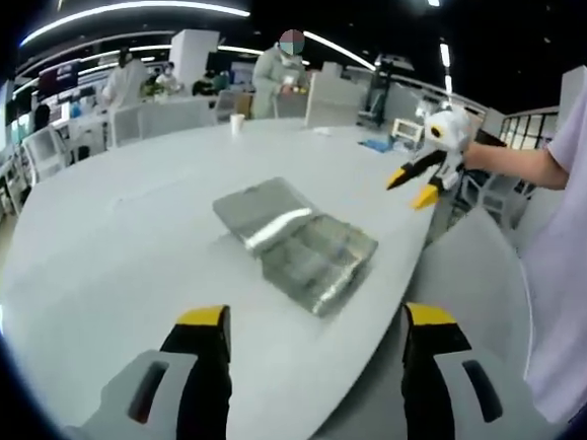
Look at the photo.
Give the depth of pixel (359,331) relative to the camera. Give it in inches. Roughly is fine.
10 inches
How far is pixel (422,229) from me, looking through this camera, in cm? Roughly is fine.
48 centimeters
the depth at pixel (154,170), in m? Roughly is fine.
0.58 meters
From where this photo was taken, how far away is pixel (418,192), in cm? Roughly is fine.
68 centimeters
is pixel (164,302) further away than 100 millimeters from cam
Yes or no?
Yes
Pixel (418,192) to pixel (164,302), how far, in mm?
799 millimeters
